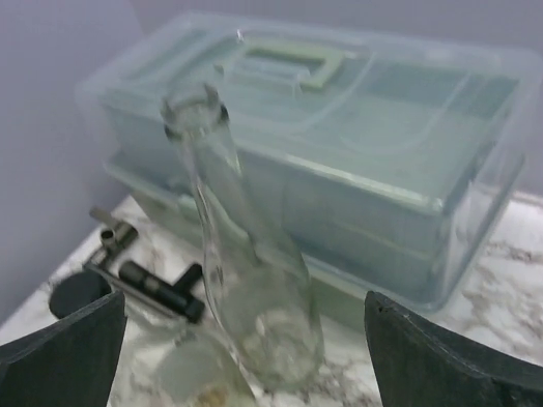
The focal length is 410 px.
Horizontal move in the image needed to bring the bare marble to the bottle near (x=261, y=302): left.
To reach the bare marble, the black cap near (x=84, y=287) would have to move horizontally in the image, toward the right.
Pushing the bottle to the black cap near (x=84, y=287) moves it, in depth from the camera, closer
